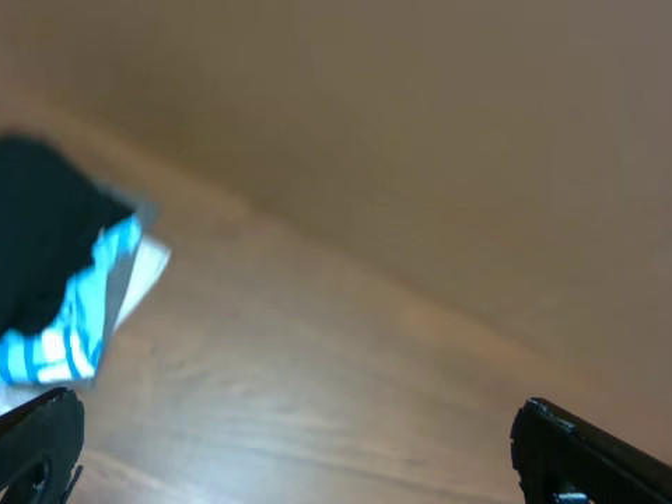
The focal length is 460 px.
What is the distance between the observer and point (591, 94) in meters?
0.406

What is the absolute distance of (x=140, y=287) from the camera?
50.2cm

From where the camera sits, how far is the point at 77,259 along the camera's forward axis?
408 millimetres

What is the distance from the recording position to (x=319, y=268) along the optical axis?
67.1cm

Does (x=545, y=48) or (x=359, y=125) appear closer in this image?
(x=545, y=48)

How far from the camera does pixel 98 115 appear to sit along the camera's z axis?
23.24 inches

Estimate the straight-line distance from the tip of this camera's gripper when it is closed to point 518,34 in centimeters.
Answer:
38.7

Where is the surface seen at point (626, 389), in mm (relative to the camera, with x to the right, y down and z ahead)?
(503, 240, 823)

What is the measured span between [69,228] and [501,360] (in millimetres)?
647

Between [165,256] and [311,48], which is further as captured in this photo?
[165,256]

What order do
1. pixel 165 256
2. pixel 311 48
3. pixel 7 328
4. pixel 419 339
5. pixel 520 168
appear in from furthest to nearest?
pixel 419 339 → pixel 165 256 → pixel 520 168 → pixel 311 48 → pixel 7 328

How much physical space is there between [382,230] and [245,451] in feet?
1.088

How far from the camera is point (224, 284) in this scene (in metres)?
0.589

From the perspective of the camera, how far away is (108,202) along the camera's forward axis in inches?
17.23

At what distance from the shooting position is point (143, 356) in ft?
1.654

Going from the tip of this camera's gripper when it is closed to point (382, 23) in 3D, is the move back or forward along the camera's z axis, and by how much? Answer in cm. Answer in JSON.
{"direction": "forward", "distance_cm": 30.4}

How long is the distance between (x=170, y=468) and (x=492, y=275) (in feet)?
1.576

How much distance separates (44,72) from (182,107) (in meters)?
0.194

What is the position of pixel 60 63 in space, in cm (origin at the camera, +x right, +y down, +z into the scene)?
(-33.7, -23.1, 53.0)

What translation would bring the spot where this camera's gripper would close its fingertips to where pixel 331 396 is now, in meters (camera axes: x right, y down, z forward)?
(0.001, 0.153, 0.492)

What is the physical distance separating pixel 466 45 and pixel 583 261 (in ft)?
1.081

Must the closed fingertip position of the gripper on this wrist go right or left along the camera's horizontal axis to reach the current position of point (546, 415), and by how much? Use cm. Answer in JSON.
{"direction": "right", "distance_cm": 4.7}

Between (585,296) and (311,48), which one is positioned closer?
(311,48)

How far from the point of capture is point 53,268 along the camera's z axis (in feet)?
1.253

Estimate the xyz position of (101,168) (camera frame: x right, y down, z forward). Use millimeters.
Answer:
(-314, -112, 585)

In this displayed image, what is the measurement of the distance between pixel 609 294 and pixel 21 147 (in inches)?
28.32

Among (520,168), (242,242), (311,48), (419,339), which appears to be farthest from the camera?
(419,339)
